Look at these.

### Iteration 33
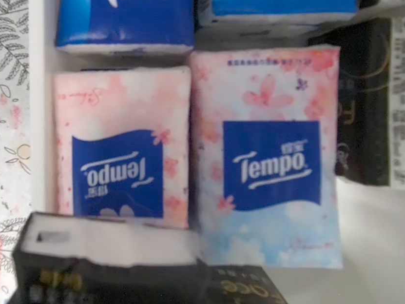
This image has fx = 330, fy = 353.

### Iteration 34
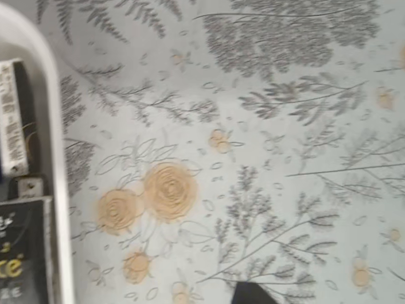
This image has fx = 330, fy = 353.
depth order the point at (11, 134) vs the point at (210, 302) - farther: point at (210, 302)
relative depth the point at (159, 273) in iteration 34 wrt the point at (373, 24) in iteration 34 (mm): -75
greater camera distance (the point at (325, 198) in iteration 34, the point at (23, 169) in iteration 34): point at (325, 198) in iteration 34
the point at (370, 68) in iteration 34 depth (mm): 314
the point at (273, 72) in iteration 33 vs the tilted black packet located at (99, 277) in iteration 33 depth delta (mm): 53
